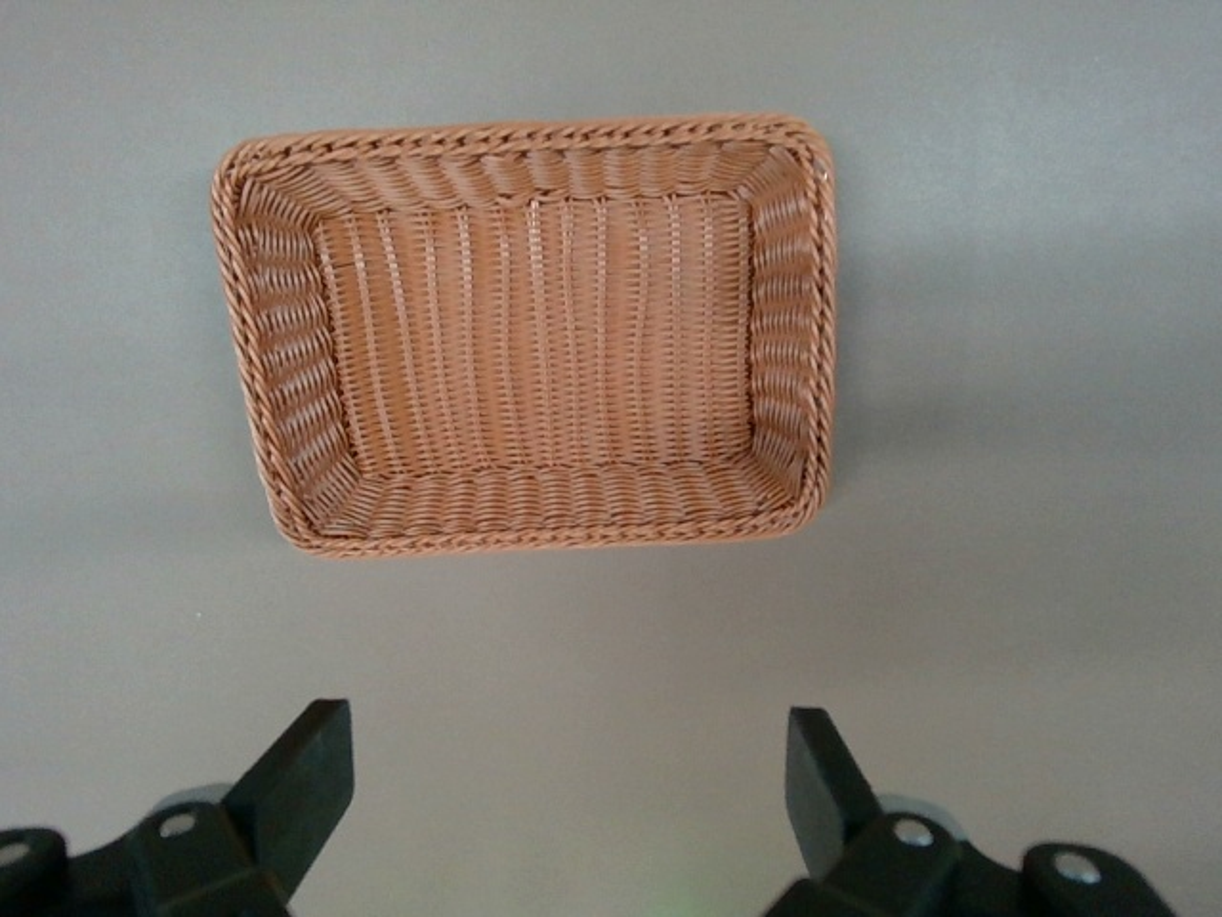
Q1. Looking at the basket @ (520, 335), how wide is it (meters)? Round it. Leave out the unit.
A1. 0.24

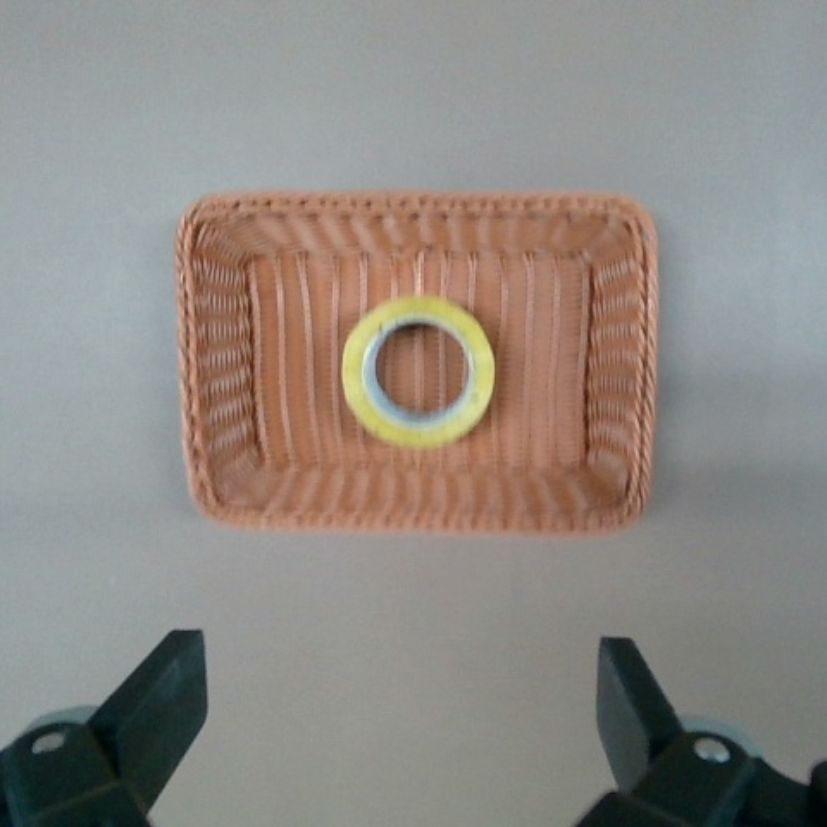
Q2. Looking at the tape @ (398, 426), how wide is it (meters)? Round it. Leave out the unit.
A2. 0.11

